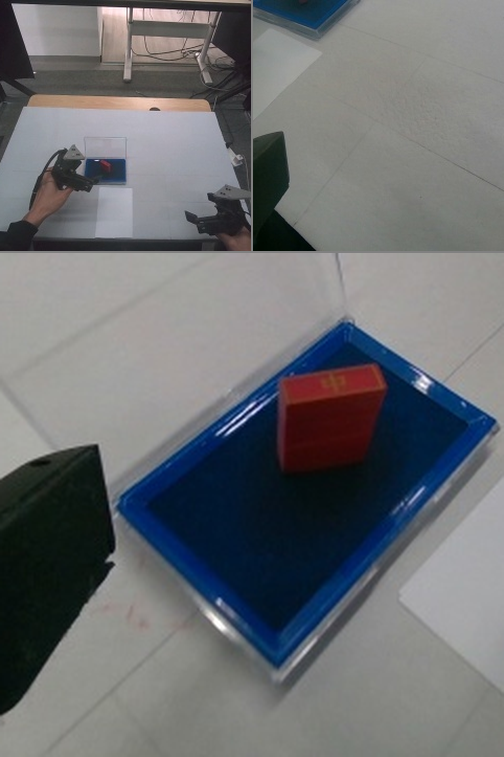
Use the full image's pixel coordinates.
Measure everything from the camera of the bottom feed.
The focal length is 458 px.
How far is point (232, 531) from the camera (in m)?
0.163
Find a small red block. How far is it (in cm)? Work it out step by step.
Pixel: (332, 413)
Opposite edges: (278, 427), (381, 410)
Size in the image = √((381 - 278)² + (427 - 410)²) = 104 px
Real size ≈ 3.6 cm
Depth = focal length × real size / size in the image = 458 × 3.6 / 104 = 15.9 cm
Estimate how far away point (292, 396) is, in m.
0.147
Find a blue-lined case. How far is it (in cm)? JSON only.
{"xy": [227, 537], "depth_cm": 16.1}
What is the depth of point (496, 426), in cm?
19.0
